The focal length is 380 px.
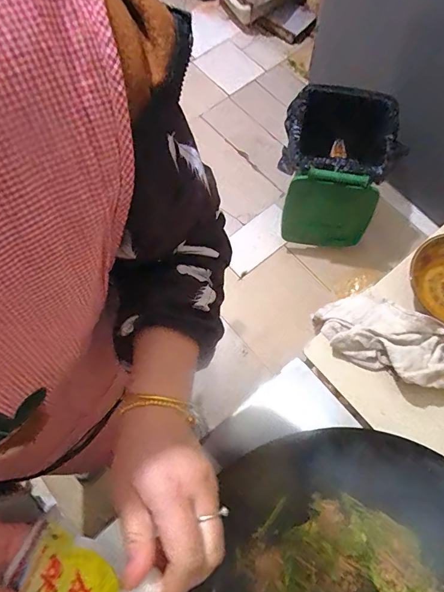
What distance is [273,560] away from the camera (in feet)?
1.89

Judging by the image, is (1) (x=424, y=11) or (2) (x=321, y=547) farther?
(1) (x=424, y=11)

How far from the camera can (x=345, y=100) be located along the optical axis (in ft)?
4.10

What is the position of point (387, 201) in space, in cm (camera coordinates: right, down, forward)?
(69.4, -39.6, 160.4)

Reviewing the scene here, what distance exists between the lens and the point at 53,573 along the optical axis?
27.8cm

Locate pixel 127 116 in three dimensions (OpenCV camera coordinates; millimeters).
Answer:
(-48, -92, 203)

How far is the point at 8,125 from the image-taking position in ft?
0.57

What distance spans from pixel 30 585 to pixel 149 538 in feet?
0.43

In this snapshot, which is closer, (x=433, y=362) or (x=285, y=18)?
(x=433, y=362)

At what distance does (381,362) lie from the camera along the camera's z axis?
69.3 centimetres

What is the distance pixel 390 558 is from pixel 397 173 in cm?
142.6

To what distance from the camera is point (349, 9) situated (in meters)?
1.31

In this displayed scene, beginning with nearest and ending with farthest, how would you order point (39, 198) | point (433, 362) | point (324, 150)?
point (39, 198) → point (433, 362) → point (324, 150)

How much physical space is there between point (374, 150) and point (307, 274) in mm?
483

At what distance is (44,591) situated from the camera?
10.83 inches

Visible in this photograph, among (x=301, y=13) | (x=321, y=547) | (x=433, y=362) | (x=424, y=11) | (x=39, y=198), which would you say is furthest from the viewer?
(x=301, y=13)

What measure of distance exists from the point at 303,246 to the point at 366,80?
2.103 feet

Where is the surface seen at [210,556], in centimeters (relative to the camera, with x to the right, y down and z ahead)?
(-0.7, 16.3, 23.2)

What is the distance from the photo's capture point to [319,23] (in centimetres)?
151.7

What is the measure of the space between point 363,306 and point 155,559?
63.1 cm

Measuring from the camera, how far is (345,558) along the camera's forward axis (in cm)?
56.4

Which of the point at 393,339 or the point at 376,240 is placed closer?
the point at 393,339

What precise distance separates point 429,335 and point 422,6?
1005mm
